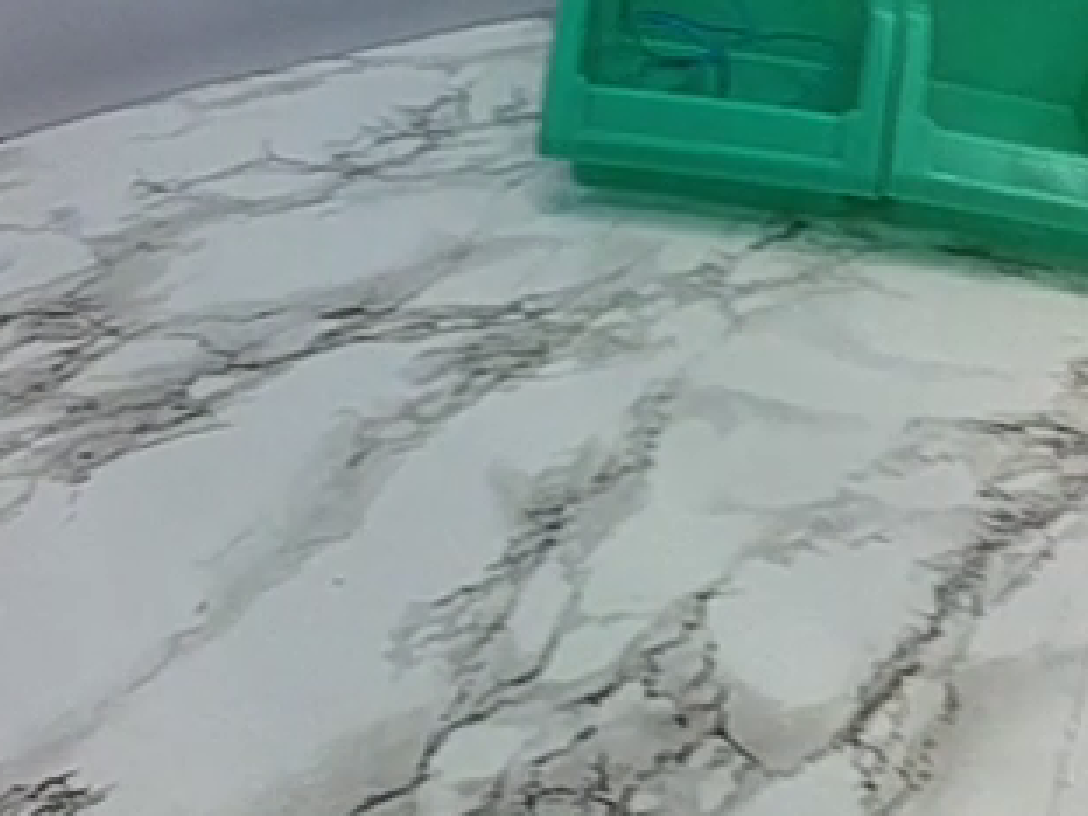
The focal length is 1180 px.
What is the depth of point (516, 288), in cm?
38.1
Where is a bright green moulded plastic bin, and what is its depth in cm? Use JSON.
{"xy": [725, 43], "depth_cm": 54.5}
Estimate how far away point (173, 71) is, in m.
0.498
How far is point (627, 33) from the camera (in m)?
0.535
